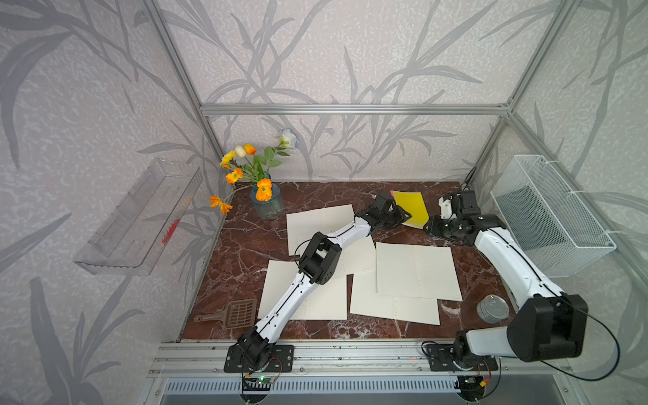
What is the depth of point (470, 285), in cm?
90.5
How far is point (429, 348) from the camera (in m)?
0.762
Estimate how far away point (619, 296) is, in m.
0.608
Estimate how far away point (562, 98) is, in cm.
76.5
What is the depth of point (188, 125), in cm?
93.0
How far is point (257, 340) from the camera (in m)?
0.655
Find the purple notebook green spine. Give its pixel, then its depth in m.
(421, 271), 0.929 m
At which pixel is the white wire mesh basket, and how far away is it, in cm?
(566, 243), 60.7 cm
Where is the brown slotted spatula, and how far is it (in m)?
(250, 306), 0.847 m
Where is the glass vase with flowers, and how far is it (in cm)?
(247, 166), 95.9 cm
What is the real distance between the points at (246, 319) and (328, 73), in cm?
89.0
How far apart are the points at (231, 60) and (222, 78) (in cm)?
8.2
